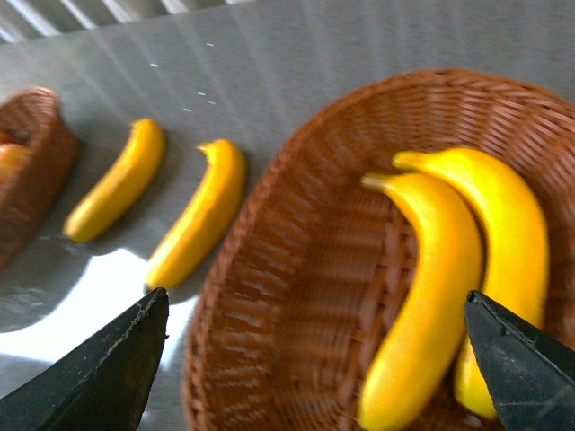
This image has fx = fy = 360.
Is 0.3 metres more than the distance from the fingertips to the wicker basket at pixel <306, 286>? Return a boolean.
True
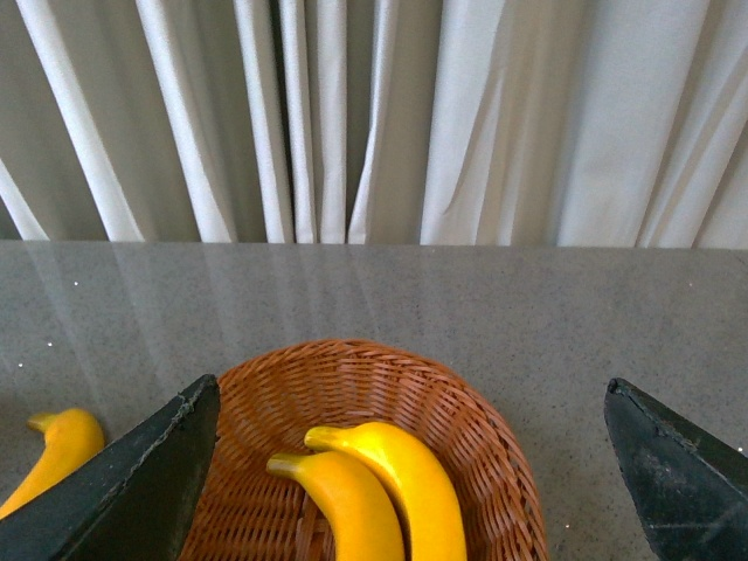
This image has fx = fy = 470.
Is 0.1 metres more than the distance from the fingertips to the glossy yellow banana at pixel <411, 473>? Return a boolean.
False
